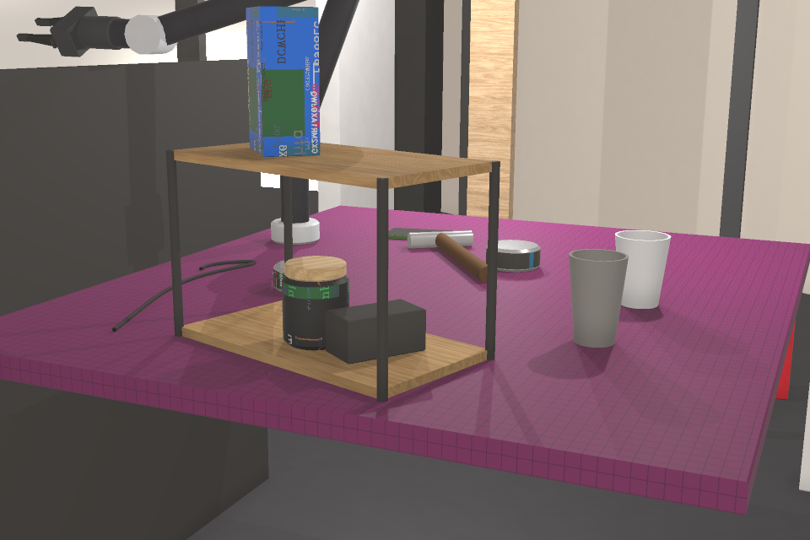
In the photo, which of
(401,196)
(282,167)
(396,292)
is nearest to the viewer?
(282,167)

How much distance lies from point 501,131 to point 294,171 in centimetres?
220.6

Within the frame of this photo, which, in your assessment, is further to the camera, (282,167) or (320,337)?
(320,337)

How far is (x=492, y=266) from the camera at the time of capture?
113.0cm

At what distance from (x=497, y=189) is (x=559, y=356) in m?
0.210

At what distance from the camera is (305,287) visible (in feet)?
3.701

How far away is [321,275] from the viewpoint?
112.9cm

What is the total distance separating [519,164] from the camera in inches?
212.03

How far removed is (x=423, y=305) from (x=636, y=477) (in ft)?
1.799

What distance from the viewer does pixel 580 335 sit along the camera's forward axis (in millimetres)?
1209

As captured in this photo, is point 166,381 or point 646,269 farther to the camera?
point 646,269

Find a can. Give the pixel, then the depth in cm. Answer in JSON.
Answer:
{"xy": [517, 256], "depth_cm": 156.9}

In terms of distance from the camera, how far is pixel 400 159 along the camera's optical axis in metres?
1.116

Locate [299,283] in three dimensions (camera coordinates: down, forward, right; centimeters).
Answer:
(1.4, 113.3, -11.7)

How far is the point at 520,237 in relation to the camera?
6.046ft

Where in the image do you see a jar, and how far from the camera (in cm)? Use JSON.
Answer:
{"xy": [311, 298], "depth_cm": 113.0}

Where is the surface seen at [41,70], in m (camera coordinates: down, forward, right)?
(-0.315, 1.616, -0.574)

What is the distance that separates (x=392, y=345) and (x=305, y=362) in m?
0.098

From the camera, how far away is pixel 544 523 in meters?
2.196
